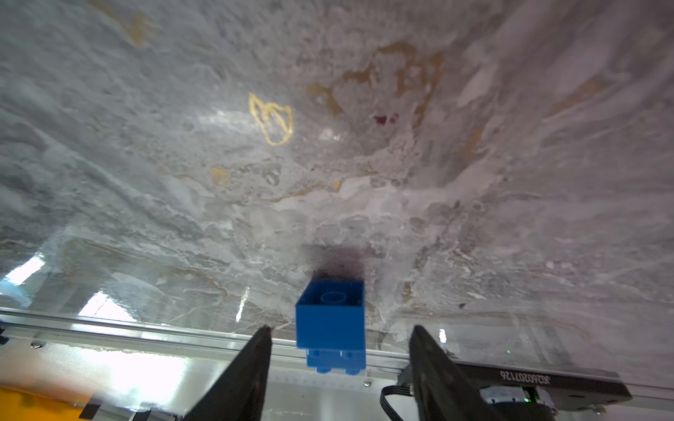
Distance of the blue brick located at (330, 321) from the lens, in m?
That's 0.107 meters.
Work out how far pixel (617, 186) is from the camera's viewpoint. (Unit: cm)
That's 8.4 centimeters.
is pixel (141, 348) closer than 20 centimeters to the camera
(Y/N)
N
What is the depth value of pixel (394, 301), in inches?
Its depth is about 5.9 inches.
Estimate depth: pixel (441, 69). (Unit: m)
0.065 meters.
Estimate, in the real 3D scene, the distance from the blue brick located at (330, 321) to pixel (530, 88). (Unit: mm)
The distance is about 106 millimeters.
